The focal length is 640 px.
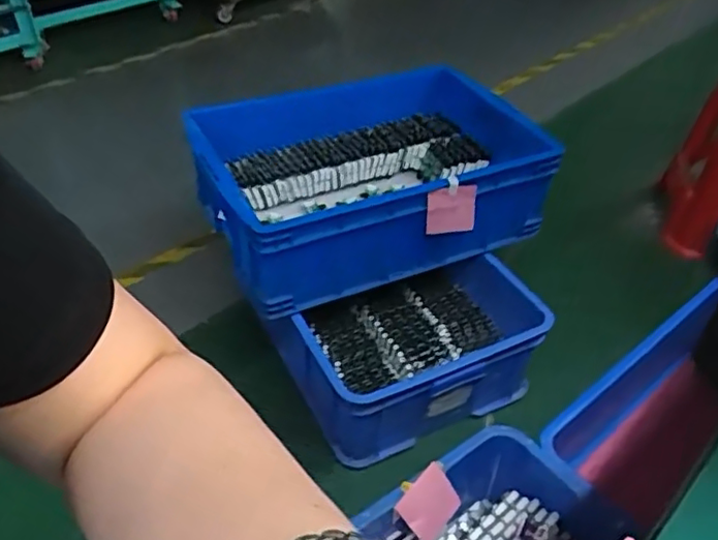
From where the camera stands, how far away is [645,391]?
1177mm

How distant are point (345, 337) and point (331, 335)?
0.028 m

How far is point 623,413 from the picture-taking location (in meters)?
1.172

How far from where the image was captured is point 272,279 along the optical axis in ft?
3.459

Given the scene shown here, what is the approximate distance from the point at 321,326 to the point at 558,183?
0.559 metres

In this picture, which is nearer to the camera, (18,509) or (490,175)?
(18,509)

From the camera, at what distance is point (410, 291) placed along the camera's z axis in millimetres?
1304

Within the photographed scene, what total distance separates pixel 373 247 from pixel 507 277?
0.933 feet

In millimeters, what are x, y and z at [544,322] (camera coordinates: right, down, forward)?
(319, 89, 1098)

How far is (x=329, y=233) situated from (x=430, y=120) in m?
0.549

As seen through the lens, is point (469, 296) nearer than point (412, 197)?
No

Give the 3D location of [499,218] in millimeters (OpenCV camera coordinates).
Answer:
(274, -100, 1249)

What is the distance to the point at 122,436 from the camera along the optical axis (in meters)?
0.250

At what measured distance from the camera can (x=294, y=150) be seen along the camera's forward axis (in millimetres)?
1331

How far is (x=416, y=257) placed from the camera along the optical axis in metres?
1.181

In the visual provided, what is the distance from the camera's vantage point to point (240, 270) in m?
1.119

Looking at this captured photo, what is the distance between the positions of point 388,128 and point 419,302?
449 mm

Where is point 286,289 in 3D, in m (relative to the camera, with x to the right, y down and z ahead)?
(-0.122, 0.032, 1.083)

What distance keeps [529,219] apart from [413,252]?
26.7 centimetres

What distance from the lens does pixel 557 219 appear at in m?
1.317

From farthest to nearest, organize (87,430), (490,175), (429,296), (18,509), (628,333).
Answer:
(628,333)
(429,296)
(490,175)
(18,509)
(87,430)

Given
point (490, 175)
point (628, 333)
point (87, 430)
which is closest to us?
point (87, 430)
